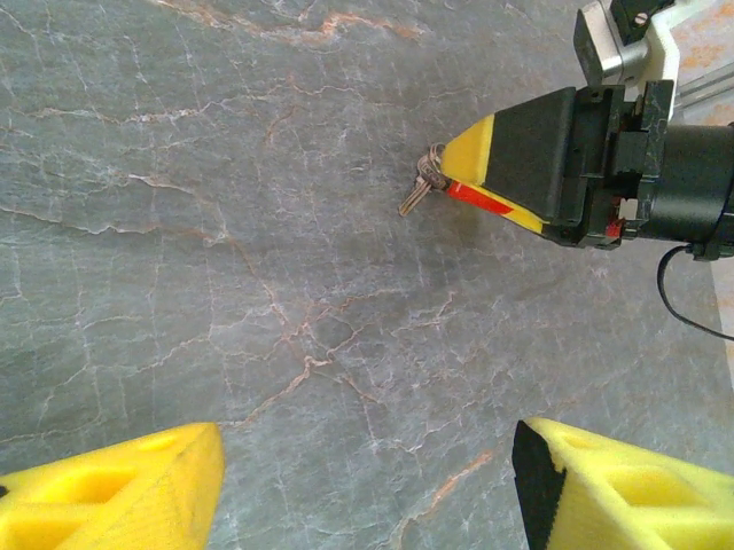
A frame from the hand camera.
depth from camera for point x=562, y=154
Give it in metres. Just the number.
0.205

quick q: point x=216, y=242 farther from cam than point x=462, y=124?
no

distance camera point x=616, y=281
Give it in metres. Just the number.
0.420

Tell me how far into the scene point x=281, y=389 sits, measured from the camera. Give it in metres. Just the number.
0.190

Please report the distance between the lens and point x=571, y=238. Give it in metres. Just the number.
0.238

